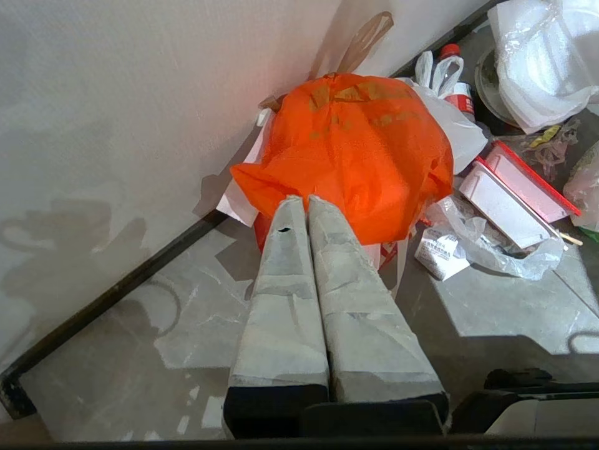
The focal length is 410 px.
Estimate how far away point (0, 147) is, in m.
0.28
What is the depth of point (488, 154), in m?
0.68
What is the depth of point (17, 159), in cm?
30.3
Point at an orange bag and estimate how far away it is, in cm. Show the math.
Position in the image: (356, 150)
Edges: (283, 99), (411, 226)
Size in pixels = √((411 − 283)² + (226 − 99)²) = 180 px
Physical size ≈ 19.5 cm
Depth = focal length × physical size ÷ size in pixels = 410 × 19.5 ÷ 180 = 44.4 cm
